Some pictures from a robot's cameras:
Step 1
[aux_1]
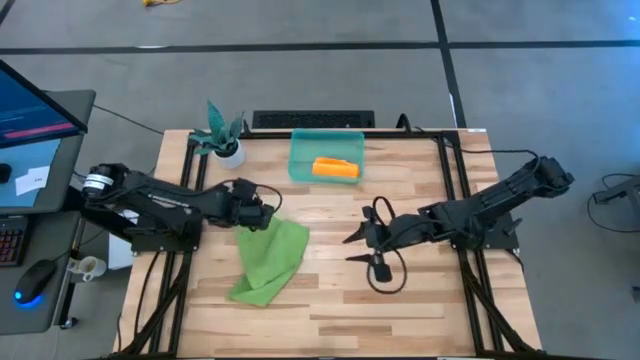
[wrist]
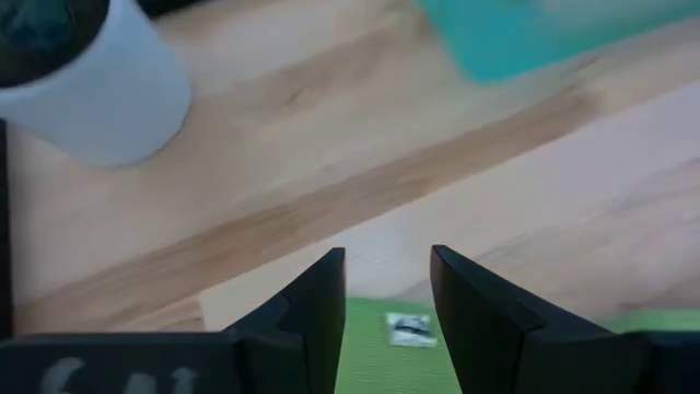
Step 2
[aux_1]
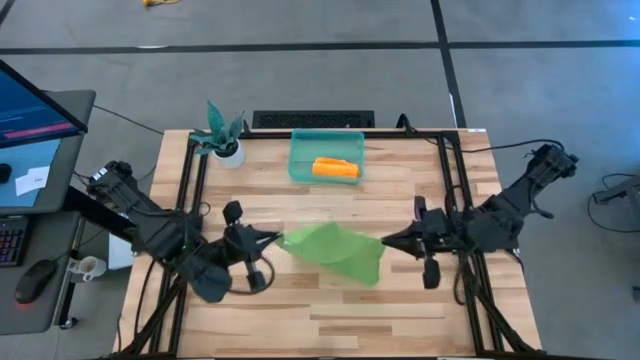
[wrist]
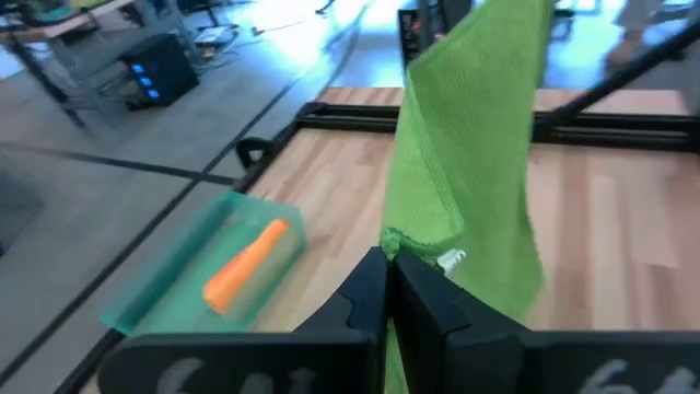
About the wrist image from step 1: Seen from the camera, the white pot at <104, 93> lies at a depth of 178 millimeters.
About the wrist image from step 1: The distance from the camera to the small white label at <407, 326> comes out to 172 millimeters.
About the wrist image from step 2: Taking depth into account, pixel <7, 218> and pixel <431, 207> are 3187 millimeters apart.
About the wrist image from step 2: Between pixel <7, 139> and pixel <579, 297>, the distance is 4622 millimeters.
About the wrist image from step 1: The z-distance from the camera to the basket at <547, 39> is 224 millimeters.
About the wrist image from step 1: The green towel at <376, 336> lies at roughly 171 millimeters from the camera.
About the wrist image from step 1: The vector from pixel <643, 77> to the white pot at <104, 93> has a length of 310 millimeters.
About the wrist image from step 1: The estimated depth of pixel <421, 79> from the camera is 229 millimeters.
